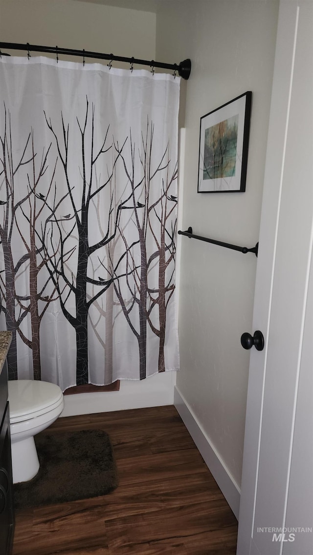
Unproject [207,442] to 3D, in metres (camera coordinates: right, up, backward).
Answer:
(0.26, -0.85, -1.99)

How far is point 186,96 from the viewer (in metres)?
2.15

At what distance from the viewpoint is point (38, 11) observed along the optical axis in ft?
7.45

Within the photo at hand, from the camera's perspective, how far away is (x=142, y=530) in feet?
5.29

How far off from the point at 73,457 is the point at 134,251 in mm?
1161

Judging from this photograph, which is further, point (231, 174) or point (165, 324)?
point (165, 324)

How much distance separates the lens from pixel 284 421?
1114mm

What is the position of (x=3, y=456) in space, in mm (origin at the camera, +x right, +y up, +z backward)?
(-524, -613, -1321)

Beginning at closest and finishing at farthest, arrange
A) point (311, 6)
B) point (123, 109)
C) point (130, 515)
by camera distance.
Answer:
point (311, 6)
point (130, 515)
point (123, 109)

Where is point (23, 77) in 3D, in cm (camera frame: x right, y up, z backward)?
(-65, 97, -187)

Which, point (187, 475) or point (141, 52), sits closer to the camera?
point (187, 475)

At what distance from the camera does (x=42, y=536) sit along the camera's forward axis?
62.2 inches

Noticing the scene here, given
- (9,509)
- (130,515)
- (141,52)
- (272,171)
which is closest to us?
(272,171)

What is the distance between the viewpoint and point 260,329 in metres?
1.24

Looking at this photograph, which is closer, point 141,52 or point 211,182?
point 211,182

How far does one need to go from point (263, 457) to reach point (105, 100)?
5.86 feet

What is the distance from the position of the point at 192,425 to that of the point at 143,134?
5.45ft

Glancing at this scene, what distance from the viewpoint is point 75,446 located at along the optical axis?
7.00ft

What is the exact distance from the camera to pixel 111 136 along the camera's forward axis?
6.68 ft

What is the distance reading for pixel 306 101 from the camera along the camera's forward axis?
3.22 ft

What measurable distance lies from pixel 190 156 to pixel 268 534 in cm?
177

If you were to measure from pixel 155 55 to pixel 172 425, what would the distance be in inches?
93.1

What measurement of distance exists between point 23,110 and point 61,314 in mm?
1071
